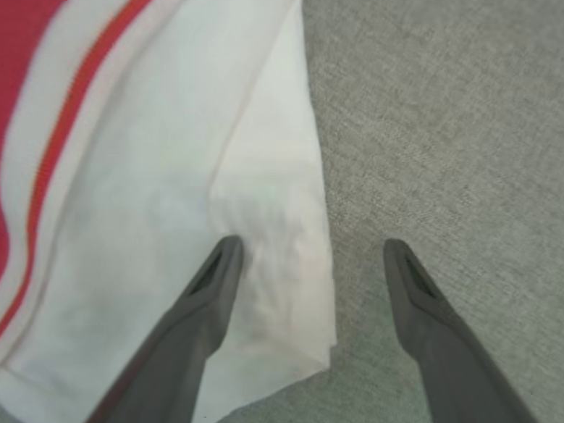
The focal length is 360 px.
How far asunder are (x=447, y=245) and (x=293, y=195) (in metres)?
0.053

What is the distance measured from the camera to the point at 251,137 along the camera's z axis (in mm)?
102

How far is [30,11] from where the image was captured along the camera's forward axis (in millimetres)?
92

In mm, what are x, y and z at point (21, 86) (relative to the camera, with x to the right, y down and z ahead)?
(-67, -32, 93)

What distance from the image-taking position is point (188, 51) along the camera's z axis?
0.330ft

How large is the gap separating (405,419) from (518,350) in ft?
0.144

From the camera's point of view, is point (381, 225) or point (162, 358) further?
point (381, 225)

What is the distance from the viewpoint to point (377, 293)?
11.0 centimetres

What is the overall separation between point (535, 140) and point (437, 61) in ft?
0.136

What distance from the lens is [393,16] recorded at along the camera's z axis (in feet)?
0.358

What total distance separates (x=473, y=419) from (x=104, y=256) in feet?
0.323

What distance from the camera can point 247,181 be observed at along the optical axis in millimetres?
101

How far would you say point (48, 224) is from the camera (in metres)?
0.100

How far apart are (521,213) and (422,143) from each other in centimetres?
4.1

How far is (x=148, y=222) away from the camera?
4.10 inches

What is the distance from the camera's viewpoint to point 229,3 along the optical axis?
10.0 centimetres

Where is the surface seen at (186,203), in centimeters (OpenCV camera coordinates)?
(-2.8, -0.2, 10.4)

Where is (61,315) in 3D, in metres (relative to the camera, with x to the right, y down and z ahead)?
(-0.064, 0.030, 0.104)

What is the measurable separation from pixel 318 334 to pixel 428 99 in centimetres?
8.0

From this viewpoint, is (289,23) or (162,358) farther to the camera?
(289,23)

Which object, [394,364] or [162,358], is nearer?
[162,358]
